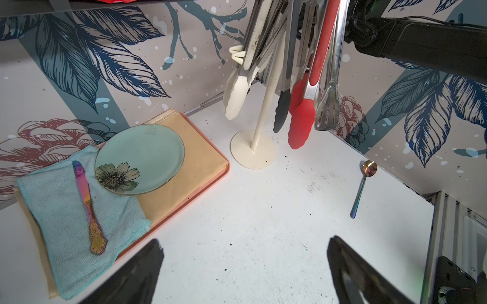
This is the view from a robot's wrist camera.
- the cream-white utensil rack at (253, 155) L/R of the fingertips: Right.
- side shift to align with the pink tray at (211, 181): Left 0.08 m.
- forward reach from the jaw tips to the pink tray: 0.29 m.
- sideways alignment to the green plate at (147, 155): Left 0.24 m.
